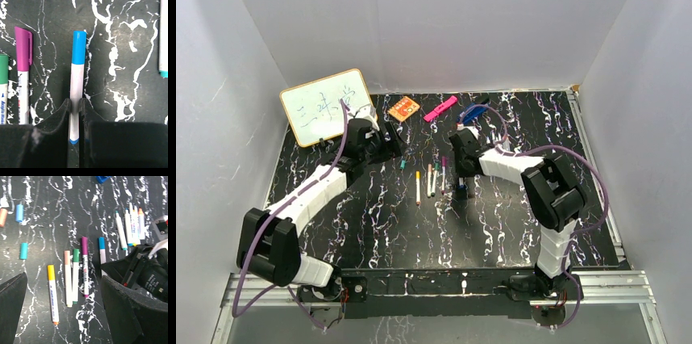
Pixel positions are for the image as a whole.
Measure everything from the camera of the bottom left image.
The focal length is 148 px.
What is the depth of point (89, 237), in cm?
36.3
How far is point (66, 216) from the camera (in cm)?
33.1
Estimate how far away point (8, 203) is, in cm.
27.0
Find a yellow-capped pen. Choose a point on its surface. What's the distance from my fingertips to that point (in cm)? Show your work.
Where the fingertips would meet: at (62, 277), depth ≈ 14.9 cm
Yellow-capped pen: at (52, 294), depth ≈ 29.8 cm
Ahead = object depth - fingertip depth = 29.8 - 14.9 = 14.9 cm
Right of the fingertips ≈ -2.1 cm
Down from the fingertips ≈ 5.2 cm
Distance = √(ahead² + right² + down²) = √(14.9² + (-2.1)² + 5.2²) = 15.9 cm
